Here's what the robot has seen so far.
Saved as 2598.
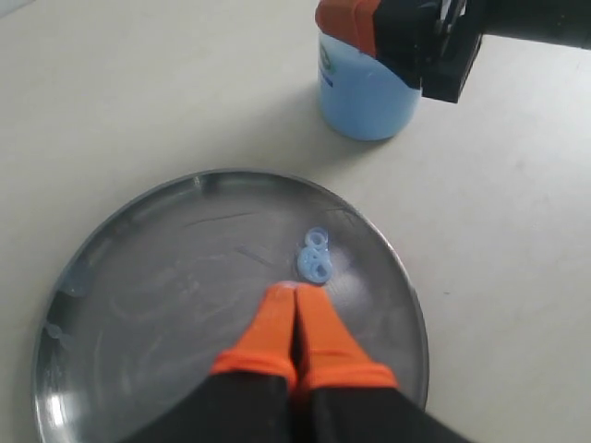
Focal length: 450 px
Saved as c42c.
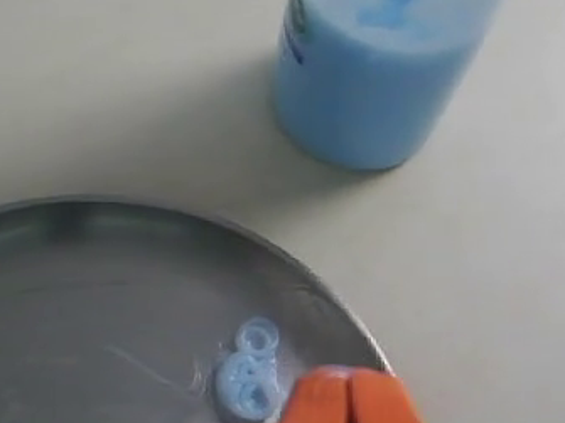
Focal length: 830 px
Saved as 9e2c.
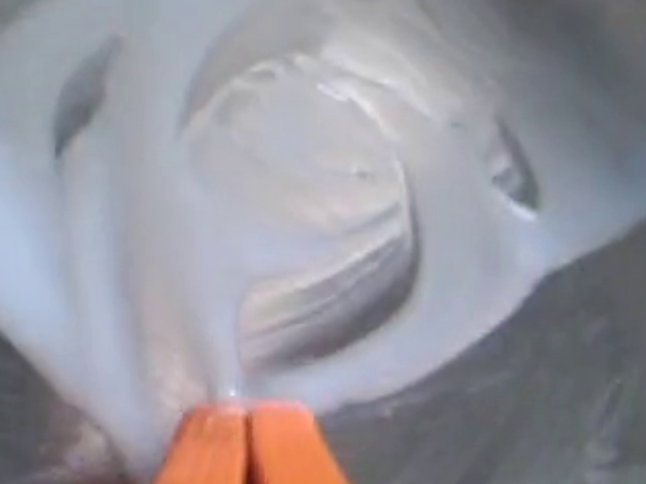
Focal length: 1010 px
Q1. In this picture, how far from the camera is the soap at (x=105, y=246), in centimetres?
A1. Around 12.4 centimetres.

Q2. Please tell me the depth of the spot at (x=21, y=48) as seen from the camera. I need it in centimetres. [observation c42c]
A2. About 40.9 centimetres.

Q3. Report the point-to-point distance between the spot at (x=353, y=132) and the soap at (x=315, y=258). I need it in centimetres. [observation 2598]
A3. They're about 11.3 centimetres apart.

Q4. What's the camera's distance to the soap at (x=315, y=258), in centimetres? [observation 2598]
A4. 34.4 centimetres or so.

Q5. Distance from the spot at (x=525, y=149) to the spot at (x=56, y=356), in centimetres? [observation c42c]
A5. Straight line: 24.7 centimetres.

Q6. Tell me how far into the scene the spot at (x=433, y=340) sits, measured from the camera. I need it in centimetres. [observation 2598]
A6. Depth: 32.5 centimetres.

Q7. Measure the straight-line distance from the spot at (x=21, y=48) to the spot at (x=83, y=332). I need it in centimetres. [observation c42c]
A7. About 14.8 centimetres apart.

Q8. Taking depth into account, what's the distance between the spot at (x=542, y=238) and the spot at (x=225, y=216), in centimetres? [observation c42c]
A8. ~15.4 centimetres

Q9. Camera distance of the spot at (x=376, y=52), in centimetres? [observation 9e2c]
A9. The depth is 13.3 centimetres.

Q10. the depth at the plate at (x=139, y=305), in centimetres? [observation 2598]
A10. About 32.6 centimetres from the camera.

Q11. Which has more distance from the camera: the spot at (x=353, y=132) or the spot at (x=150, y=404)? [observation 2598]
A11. The spot at (x=353, y=132) is the more distant one.

